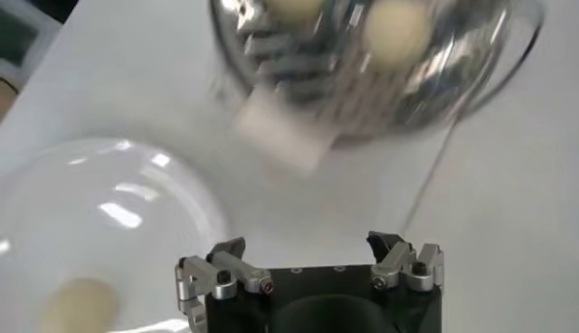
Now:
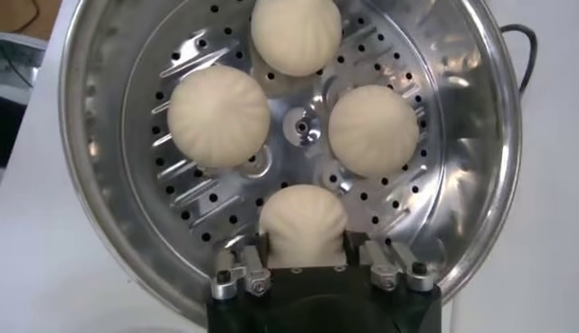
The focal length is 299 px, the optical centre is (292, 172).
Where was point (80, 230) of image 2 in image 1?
[136, 56]
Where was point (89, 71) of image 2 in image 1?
out of view
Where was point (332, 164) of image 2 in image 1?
[362, 49]
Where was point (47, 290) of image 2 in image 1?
[98, 92]
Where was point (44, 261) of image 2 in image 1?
[102, 70]
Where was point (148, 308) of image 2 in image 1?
[171, 138]
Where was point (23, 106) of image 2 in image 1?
out of view
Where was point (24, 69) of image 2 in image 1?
out of view
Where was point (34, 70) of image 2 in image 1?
out of view
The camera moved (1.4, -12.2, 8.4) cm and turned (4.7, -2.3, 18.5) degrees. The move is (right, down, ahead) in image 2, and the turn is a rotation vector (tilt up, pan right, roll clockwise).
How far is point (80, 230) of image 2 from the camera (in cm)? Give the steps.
In image 1: (136, 56)
Lens distortion: small
Corrected for the turn = (136, 56) rotated by (-4.7, 2.3, -18.5) degrees = (130, 136)
Parallax in y = 136 - 230 = -94 px
Pixels from centre = 136 - 172 = -36 px
Depth = (focal length * move down - pixels from centre * move ahead) / parallax = (299 * (-12.2) - (-36) * 8.4) / (-94) = (-3647.8 - (-302.4)) / (-94) = -3345.4 / (-94) = 35.6 cm
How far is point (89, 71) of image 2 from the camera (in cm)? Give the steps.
In image 1: out of view, so can't triangulate
Estimated depth ~ 17.5 cm
